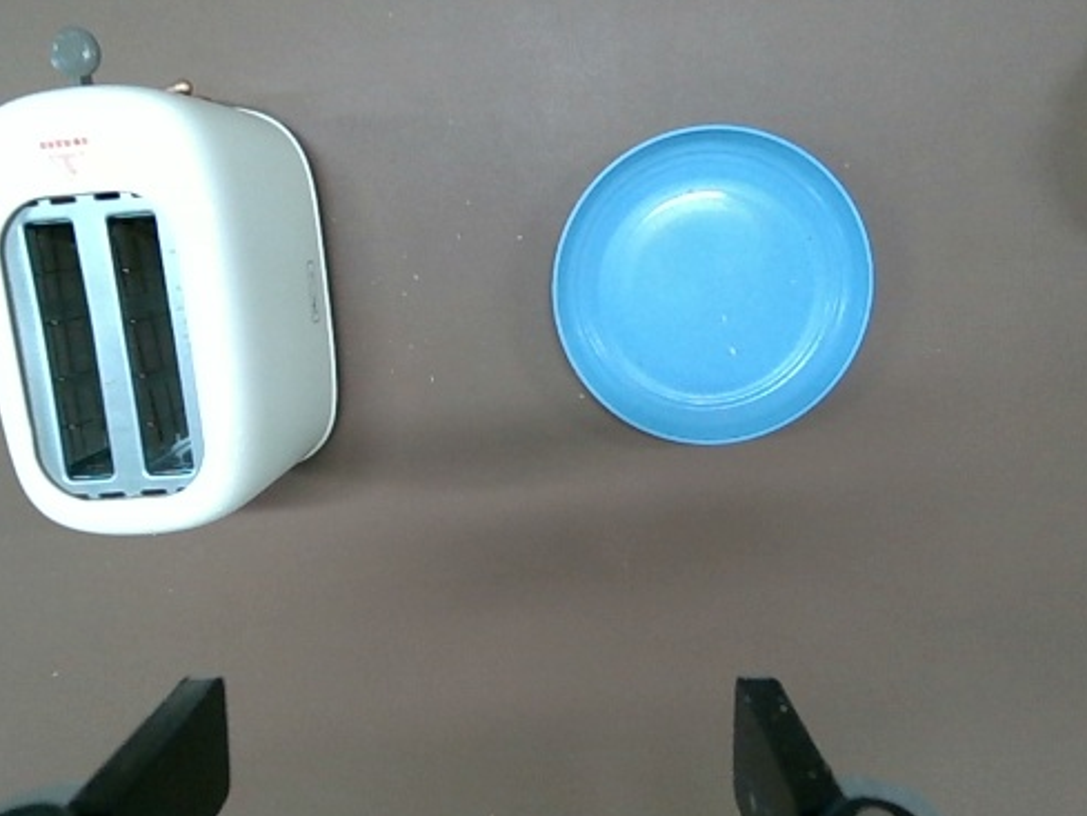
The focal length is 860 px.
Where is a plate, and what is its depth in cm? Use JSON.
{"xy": [712, 281], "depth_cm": 54.9}
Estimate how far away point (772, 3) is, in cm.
52.5
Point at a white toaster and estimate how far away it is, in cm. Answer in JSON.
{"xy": [147, 243], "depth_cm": 43.0}
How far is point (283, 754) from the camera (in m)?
0.633
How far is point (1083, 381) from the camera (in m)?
0.556
